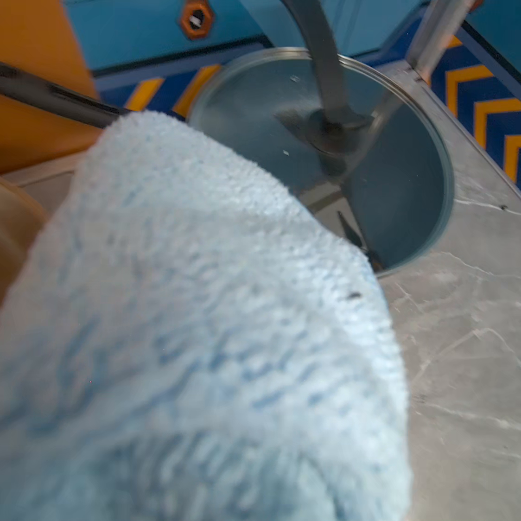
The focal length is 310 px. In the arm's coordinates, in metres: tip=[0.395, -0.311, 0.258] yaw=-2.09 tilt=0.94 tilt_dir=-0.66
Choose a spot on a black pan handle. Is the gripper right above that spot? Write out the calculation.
Black pan handle: pixel (7, 79)
Spot straight below the gripper: (239, 441)
Gap right in the picture ≈ -0.232 m
Gap up in the picture ≈ 0.275 m
Picture right, in the arm's axes = (cos(yaw), sin(yaw)) = (cos(-2.09), sin(-2.09)) = (-0.496, -0.868)
Picture up, in the arm's axes = (-sin(yaw), cos(yaw)) = (0.868, -0.496)
Move = gap right × picture right + gap up × picture up = -0.232 × (-0.496, -0.868) + 0.275 × (0.868, -0.496) = (0.354, 0.065) m
New position = tip + move = (0.395, -0.311) + (0.354, 0.065) = (0.749, -0.246) m
Distance to move = √(0.354² + 0.065²) = 0.360 m
Lined up (within 0.02 m)? 0.360 ≥ 0.02, so no
